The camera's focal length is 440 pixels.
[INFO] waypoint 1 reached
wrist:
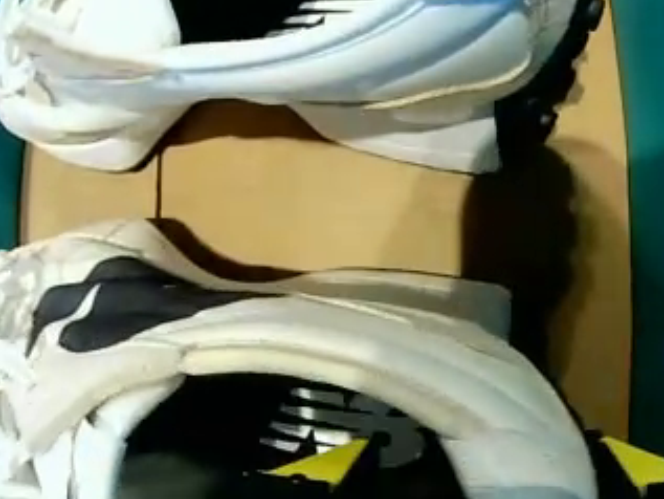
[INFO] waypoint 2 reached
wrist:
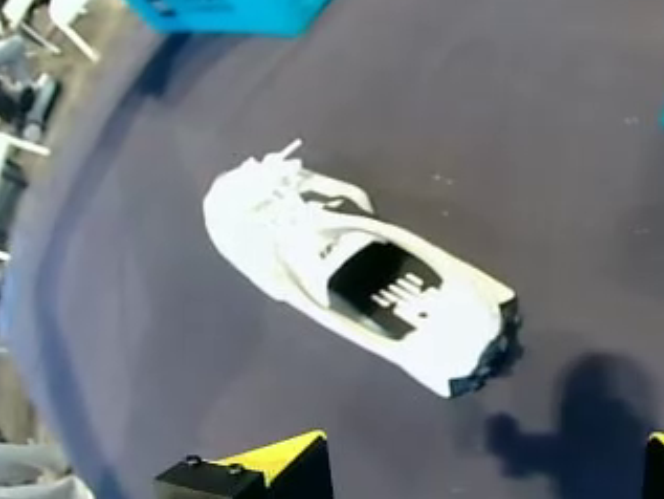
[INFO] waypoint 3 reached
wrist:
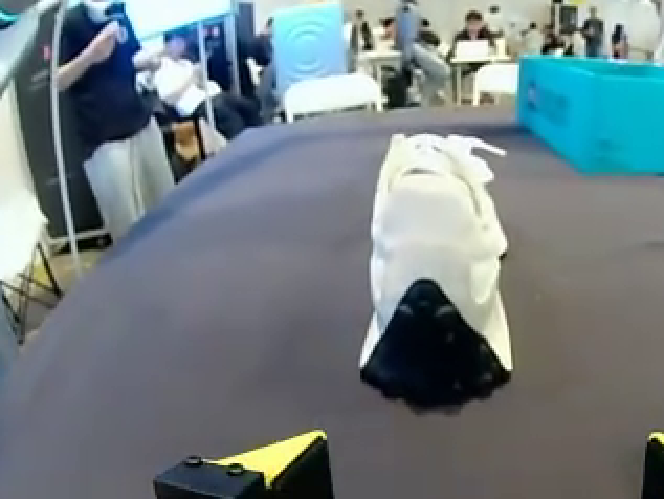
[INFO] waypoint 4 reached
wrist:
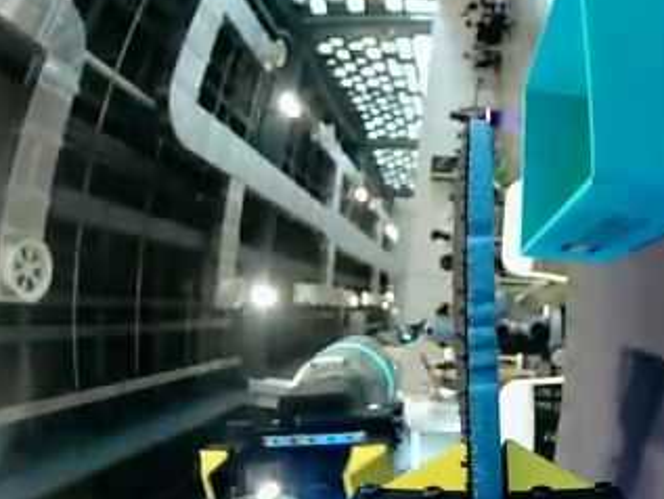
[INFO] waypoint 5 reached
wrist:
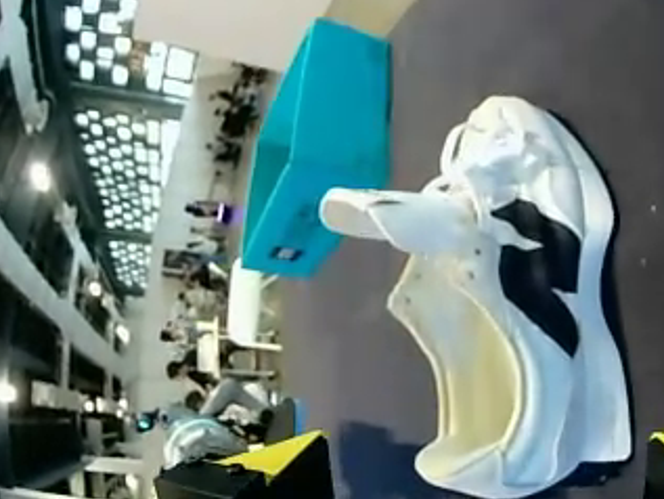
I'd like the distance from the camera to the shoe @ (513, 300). Approximately 21 cm
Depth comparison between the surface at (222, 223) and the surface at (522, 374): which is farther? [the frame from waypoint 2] The surface at (222, 223)
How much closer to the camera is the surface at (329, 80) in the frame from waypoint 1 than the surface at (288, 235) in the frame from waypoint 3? 38 cm
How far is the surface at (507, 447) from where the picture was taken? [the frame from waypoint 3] Approximately 19 cm
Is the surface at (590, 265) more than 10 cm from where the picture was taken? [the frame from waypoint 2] Yes
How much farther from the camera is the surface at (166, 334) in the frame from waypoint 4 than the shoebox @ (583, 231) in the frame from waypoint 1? 572 cm
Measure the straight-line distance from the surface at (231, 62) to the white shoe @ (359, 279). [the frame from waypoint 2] Approximately 37 cm
